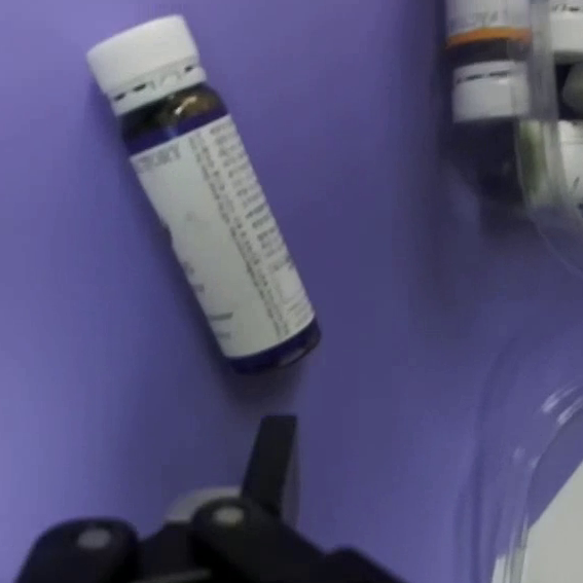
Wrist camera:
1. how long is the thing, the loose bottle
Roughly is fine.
77 mm
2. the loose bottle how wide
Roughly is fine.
23 mm
